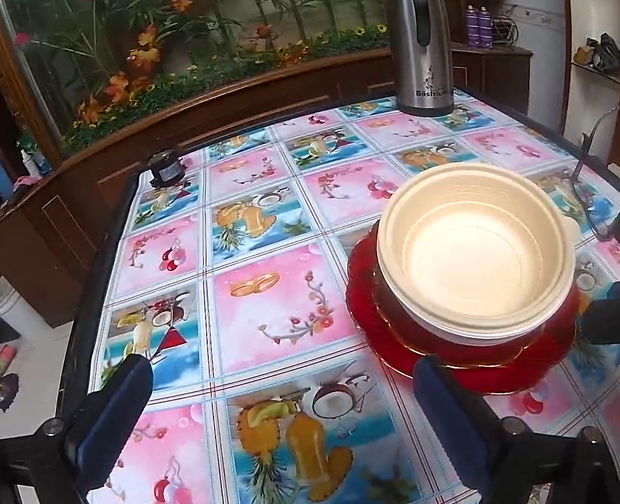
Camera-to-spot at pixel (486, 353) range?
Options: 19.9 cm | 35.8 cm
19.9 cm
Work out which of the spot at pixel (287, 300) and the spot at pixel (156, 74) is closer to the camera.
Options: the spot at pixel (287, 300) | the spot at pixel (156, 74)
the spot at pixel (287, 300)
How far from the camera would you say the spot at pixel (504, 358) is?
Options: 19.8 cm | 13.2 cm
19.8 cm
For this image, determine the depth of the spot at pixel (336, 240).
Options: 58.4 cm | 36.8 cm | 23.1 cm
36.8 cm
What's the camera's distance to the spot at pixel (301, 62)?
Options: 496.6 cm | 121.2 cm | 245.4 cm
121.2 cm
Guess how far the spot at pixel (50, 91) is from the lens.
Options: 241.1 cm | 94.2 cm | 385.7 cm | 150.8 cm
94.2 cm
how far between the spot at pixel (504, 358) and the spot at pixel (156, 74)
Options: 99.3 cm | 142.7 cm
142.7 cm
